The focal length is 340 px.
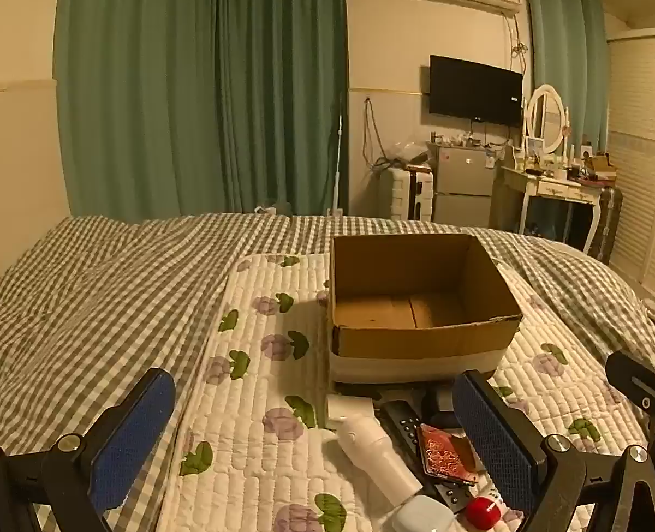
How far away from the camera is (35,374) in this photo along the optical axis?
0.256m

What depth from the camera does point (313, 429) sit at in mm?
318

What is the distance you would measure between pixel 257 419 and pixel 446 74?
7.749 feet

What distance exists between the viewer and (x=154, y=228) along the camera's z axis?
756mm

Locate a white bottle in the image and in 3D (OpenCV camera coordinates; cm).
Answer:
[378,453], at (4.7, 16.8, 26.6)

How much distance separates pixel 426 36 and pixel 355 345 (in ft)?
7.880

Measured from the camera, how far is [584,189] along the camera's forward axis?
5.865 feet

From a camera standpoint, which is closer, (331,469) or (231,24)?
(331,469)

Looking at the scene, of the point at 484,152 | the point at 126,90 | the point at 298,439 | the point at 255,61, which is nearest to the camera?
the point at 298,439

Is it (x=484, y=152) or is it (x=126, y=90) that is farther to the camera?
(x=484, y=152)

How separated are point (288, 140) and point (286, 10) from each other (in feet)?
3.367

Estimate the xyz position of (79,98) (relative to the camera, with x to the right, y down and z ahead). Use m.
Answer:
(-0.848, -0.593, 0.821)

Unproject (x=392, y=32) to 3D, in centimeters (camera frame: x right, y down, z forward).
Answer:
(47.1, -163.3, 190.6)

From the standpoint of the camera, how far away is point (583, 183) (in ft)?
5.818

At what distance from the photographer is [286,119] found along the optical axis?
2232 mm

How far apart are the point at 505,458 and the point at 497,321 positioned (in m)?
0.287

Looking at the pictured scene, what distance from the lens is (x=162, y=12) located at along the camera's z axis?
1.172m

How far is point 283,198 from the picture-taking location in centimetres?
243.5
